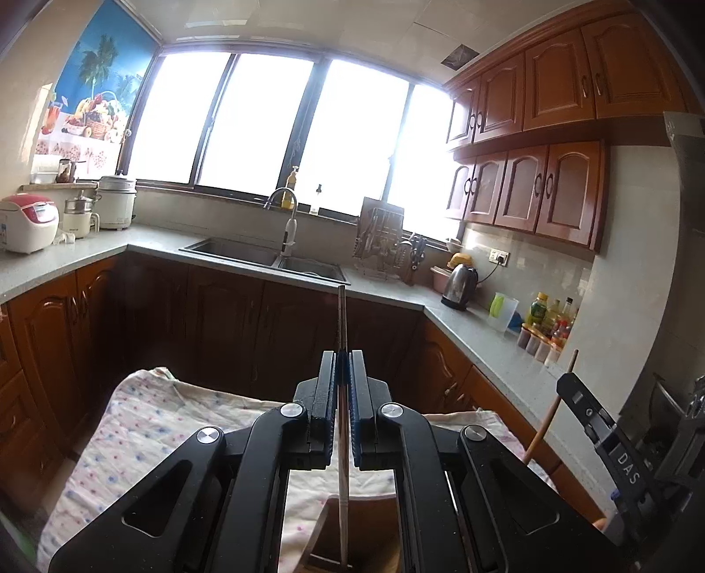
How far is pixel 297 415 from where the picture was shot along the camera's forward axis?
7.6 centimetres

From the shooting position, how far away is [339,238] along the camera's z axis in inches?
64.29

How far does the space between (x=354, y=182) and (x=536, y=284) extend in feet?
4.271

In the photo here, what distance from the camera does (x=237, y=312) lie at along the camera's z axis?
44.43 inches

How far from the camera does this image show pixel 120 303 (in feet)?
3.295

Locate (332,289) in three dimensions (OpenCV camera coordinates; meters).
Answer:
(-0.028, 0.002, 1.143)

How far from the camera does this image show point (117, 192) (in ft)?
3.479

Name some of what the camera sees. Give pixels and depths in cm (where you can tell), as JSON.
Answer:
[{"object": "wooden holder", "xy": [348, 538]}, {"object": "floral cloth", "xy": [146, 423], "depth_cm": 30.5}, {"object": "thin metal chopstick", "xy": [342, 318]}, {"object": "sink", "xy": [269, 256], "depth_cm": 145.1}, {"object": "kettle", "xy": [461, 282], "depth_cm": 127.1}, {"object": "dish rack", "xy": [384, 243], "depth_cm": 150.2}]

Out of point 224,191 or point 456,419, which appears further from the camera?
point 224,191

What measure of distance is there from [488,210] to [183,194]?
181.8 centimetres

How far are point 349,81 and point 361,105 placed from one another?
0.709 feet

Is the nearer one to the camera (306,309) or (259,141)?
(306,309)

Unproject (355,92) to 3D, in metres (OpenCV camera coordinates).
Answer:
(0.116, -1.400, 1.572)

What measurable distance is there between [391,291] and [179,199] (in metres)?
1.429

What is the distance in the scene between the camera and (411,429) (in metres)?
0.069

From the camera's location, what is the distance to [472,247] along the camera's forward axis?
1783 mm

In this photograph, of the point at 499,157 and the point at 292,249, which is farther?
the point at 292,249

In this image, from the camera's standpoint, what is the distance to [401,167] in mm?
1757
